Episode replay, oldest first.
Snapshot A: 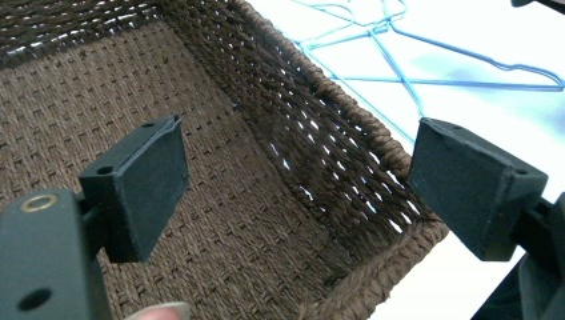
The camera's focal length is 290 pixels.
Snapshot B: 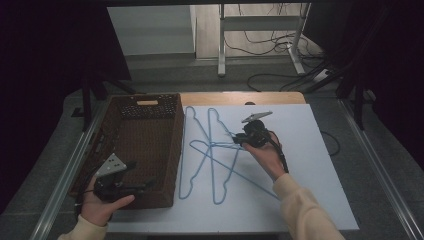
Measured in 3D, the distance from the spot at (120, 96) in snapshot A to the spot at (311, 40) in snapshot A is 23.0 centimetres.
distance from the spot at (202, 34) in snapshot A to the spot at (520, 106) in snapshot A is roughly 36.6 centimetres
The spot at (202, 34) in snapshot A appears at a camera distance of 27.2 centimetres.
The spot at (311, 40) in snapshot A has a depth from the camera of 36.6 centimetres.
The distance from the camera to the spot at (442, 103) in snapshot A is 32.9 centimetres.
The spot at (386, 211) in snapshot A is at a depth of 15.8 centimetres.
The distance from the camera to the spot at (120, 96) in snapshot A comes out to 28.5 centimetres.
